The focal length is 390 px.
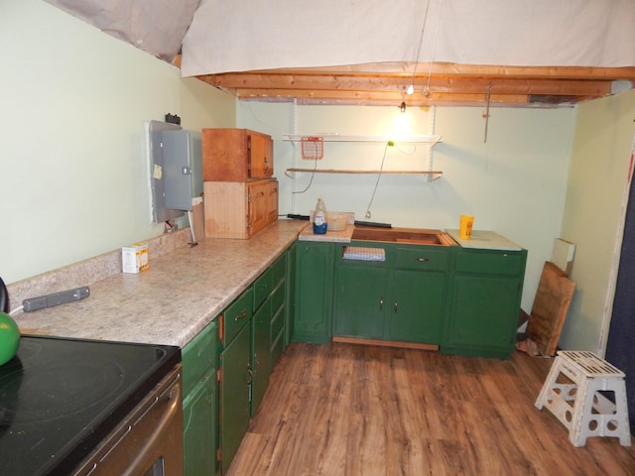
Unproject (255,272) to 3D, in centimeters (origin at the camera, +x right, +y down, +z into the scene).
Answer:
(-30, 17, 189)

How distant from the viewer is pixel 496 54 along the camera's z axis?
6.78 feet

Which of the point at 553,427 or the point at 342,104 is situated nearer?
the point at 553,427

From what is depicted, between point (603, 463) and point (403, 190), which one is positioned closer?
point (603, 463)

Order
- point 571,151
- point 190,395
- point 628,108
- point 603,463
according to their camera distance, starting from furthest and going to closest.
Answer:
point 571,151 > point 628,108 > point 603,463 > point 190,395

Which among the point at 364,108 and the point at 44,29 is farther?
the point at 364,108

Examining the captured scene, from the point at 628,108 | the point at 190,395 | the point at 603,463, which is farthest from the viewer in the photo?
the point at 628,108

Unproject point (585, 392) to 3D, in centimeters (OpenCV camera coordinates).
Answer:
(146, 84, 212)

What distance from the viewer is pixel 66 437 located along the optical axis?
736 millimetres

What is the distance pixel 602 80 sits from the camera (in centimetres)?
274

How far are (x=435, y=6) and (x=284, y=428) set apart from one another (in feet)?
7.91

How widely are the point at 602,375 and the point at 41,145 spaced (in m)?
2.88

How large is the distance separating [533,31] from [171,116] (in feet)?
6.68

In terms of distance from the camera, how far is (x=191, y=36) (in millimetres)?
2225

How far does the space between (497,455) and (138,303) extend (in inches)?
75.3

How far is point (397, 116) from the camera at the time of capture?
11.2 feet

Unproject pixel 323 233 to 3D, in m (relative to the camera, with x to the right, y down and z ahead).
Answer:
(0.05, -0.04, 3.16)

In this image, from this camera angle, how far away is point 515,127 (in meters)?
3.34

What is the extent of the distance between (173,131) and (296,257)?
4.38 feet

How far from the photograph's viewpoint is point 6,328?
96 centimetres

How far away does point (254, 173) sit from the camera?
2805 mm

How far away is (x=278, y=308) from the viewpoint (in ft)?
8.24

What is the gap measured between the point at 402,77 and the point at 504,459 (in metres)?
2.48
